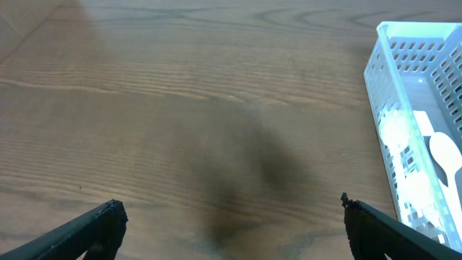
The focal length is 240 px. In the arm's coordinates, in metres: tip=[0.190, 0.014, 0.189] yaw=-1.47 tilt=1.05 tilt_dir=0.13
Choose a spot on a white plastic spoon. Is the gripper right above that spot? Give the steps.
White plastic spoon: at (445, 151)
Where the gripper would land: below the picture
Offset right in the picture ≈ 0.283 m
Offset up in the picture ≈ 0.132 m
Picture right, in the arm's axes = (cos(yaw), sin(yaw)) = (cos(-1.47), sin(-1.47)) = (0.101, -0.995)
Picture up, in the arm's axes = (-sin(yaw), cos(yaw)) = (0.995, 0.101)
Move = offset right · picture right + offset up · picture up = 0.283 · (0.101, -0.995) + 0.132 · (0.995, 0.101) = (0.160, -0.268) m
Target = tip + move = (0.190, 0.014) + (0.160, -0.268) = (0.350, -0.254) m
Length of the move = √(0.160² + (-0.268)²) = 0.312 m
Lined up (within 0.02 m)? 0.312 ≥ 0.02, so no
